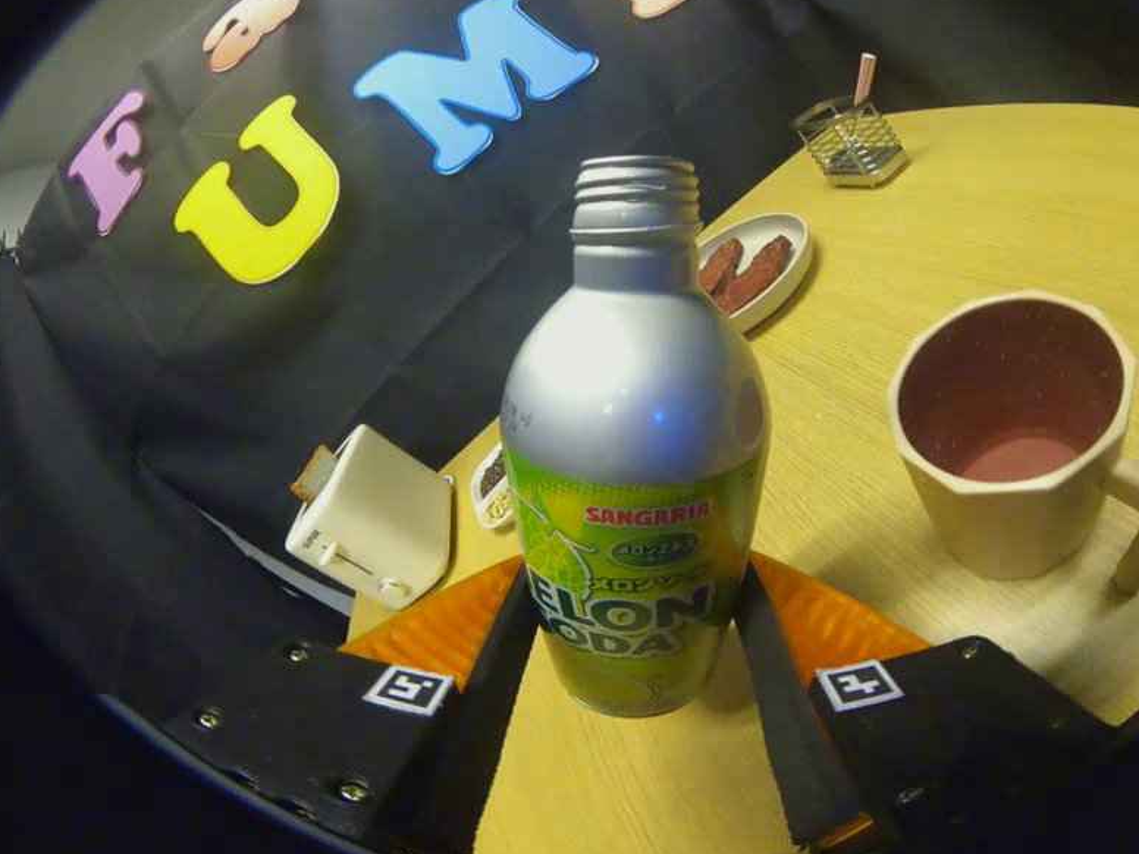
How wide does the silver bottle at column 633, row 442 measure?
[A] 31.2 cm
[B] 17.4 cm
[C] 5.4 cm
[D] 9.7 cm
[C] 5.4 cm
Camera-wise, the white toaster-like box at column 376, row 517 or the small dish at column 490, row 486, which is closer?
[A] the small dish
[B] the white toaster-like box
[B] the white toaster-like box
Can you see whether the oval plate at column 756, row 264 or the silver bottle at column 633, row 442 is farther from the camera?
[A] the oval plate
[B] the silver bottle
[A] the oval plate
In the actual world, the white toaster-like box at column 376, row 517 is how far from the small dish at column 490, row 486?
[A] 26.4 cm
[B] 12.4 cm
[B] 12.4 cm
